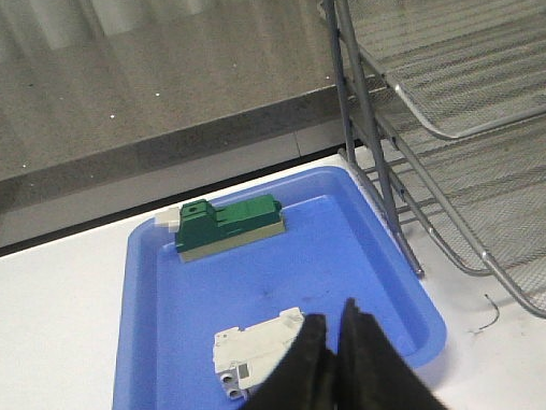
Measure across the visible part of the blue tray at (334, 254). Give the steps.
Physical span ≈ 25.6 cm
Edge pixels: (117, 355), (397, 250)
Apparent span = √((397 − 117)² + (355 − 250)²) = 299 px
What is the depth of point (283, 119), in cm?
67.5
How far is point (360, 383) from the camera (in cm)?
8.7
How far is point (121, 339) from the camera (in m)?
0.458
